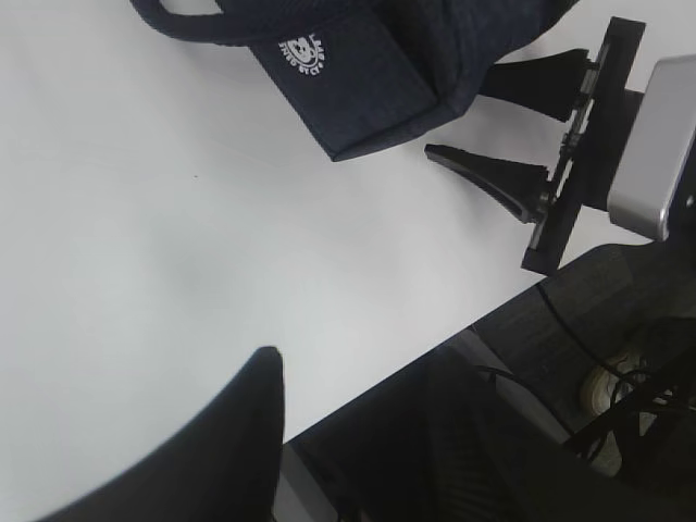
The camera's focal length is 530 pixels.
the round white logo located at (302, 53) less than 16 cm from the end effector fingertips
Yes or no?
no
What's the sideways correction so the jaws line up with the bag located at (373, 73) (centimeters)?
Maybe 0.8 cm right.
What is the up/down distance the TCP must travel in the tool frame to align with the bag located at (373, 73) (centimeters)?
Moving 5.7 cm up aligns it.
How far forward of the tool tip is the bag located at (373, 73), along the tool axis (centimeters)?
Roughly 16.9 cm ahead of the tips.
